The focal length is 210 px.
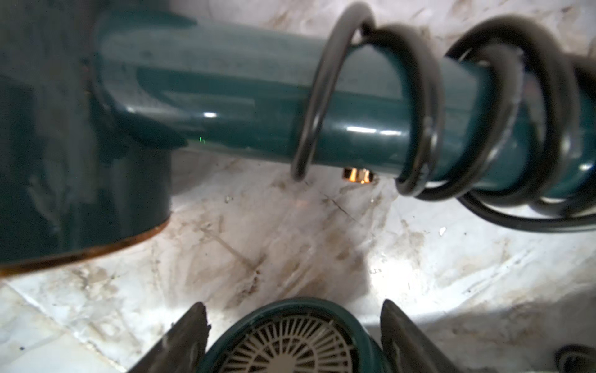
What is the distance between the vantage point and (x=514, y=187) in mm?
60

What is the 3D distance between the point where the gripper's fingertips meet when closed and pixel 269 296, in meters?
0.018

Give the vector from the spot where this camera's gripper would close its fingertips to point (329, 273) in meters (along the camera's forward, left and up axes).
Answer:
(0.010, -0.017, 0.013)

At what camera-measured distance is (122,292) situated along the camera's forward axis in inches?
4.36

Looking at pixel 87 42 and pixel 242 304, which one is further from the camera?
pixel 242 304

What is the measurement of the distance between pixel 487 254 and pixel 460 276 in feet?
0.052

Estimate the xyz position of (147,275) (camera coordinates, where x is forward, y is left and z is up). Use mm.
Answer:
(109, 76, -40)

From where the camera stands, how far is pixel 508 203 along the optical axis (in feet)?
0.210

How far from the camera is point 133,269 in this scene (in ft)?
0.356

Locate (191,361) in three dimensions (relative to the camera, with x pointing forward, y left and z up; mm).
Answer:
(80, 39, -60)

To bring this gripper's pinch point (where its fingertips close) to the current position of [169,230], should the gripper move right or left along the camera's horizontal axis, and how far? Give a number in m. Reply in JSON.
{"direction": "left", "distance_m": 0.063}

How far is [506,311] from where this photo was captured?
0.105m

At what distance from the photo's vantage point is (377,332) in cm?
11.0

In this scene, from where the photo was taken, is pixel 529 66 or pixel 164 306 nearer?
pixel 529 66

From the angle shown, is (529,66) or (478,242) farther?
(478,242)

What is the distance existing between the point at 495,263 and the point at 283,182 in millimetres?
109

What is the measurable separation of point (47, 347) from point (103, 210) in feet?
0.452

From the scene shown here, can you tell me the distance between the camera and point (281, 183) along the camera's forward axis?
99mm

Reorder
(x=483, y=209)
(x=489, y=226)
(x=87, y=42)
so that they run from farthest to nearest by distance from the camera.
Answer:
1. (x=489, y=226)
2. (x=483, y=209)
3. (x=87, y=42)

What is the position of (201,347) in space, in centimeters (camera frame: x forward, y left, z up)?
(8.5, 3.8, -5.8)

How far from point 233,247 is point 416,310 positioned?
0.098 m

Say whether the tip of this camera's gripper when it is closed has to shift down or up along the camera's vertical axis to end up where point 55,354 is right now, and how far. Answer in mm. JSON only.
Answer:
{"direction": "down", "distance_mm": 35}

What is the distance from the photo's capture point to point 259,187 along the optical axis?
9.9cm

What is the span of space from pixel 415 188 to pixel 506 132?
22 millimetres

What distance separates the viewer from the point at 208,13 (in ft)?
0.290

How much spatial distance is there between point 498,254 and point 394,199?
5.8 centimetres

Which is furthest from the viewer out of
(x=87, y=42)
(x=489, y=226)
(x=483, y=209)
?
(x=489, y=226)
